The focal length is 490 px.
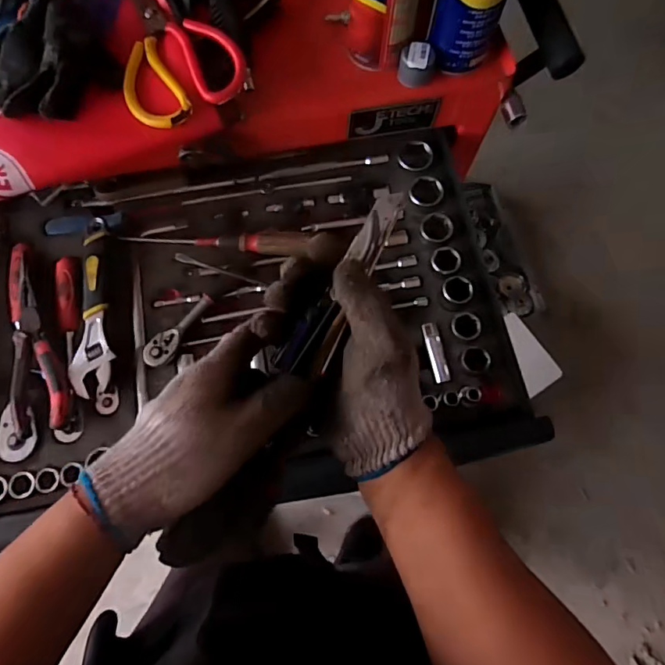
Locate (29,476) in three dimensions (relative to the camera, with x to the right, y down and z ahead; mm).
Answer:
(-287, 135, 470)

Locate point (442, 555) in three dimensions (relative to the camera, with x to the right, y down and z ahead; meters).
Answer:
(0.068, 0.138, 0.317)

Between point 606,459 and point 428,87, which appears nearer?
point 428,87

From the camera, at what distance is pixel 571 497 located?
153.0cm

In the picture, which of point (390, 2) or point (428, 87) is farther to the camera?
point (428, 87)

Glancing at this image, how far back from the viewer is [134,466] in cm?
28.9

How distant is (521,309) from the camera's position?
152.0 centimetres

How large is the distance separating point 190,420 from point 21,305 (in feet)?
1.08

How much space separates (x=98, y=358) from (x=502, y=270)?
1.32 meters

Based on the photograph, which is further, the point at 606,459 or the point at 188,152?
the point at 606,459

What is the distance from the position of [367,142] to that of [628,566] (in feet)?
4.65

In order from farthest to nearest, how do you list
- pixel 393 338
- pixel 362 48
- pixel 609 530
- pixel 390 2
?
1. pixel 609 530
2. pixel 362 48
3. pixel 390 2
4. pixel 393 338

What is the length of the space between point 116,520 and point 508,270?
145.6cm

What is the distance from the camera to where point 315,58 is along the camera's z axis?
50.6 cm

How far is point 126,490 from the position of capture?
0.928 ft

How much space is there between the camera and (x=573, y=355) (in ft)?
4.91

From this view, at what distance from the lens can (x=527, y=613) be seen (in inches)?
12.03

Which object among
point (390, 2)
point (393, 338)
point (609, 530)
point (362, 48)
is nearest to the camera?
point (393, 338)

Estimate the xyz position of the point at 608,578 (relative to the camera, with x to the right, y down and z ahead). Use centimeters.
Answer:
(74.9, 66.6, 140.8)

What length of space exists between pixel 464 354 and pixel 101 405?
1.218 ft

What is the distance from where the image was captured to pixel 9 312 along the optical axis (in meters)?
0.52

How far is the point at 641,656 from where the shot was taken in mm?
1335

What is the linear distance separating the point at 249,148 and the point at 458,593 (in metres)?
0.43
